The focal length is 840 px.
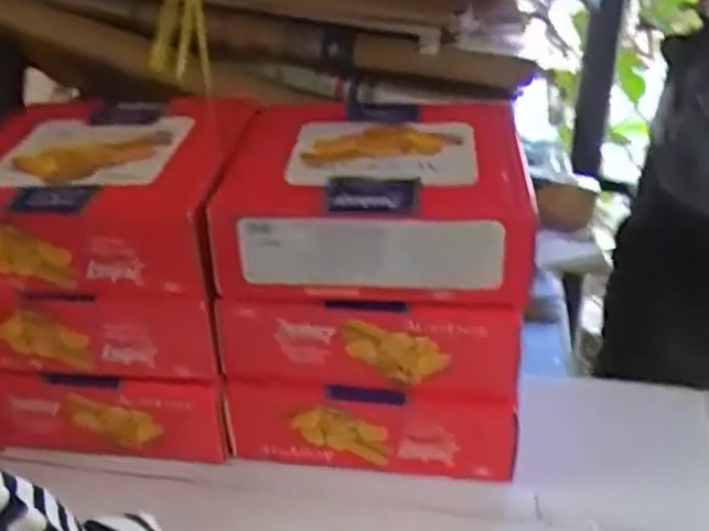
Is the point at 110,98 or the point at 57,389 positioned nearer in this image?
the point at 57,389

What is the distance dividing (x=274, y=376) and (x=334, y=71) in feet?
1.32

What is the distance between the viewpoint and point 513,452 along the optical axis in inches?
30.70

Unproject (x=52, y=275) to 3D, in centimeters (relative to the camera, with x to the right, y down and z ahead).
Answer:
(-26.8, 0.9, 74.3)

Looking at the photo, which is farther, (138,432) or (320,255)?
(138,432)

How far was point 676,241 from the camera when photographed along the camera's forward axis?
1.26m

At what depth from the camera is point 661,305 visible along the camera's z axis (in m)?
1.35

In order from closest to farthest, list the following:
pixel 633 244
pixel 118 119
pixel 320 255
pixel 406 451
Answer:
1. pixel 320 255
2. pixel 406 451
3. pixel 118 119
4. pixel 633 244

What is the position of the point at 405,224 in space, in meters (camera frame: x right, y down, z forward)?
(0.041, -0.033, 0.678)

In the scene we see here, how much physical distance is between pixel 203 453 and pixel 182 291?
0.563 ft

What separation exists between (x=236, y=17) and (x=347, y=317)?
422 millimetres

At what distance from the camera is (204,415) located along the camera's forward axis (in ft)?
2.58

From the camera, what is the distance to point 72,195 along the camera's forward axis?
73.6 cm

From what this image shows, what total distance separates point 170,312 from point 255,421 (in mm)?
140

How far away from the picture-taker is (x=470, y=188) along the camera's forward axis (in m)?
0.71

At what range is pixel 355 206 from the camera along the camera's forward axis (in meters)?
0.71

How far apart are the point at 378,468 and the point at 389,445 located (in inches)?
1.20

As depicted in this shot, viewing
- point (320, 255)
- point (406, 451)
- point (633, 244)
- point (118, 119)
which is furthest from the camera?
point (633, 244)

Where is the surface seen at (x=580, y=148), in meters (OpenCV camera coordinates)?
(0.355, -0.185, 1.331)

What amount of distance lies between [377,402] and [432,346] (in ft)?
0.26

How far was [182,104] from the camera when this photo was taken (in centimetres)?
88.0

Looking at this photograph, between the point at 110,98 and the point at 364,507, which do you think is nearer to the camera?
the point at 364,507

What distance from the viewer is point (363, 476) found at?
0.81m
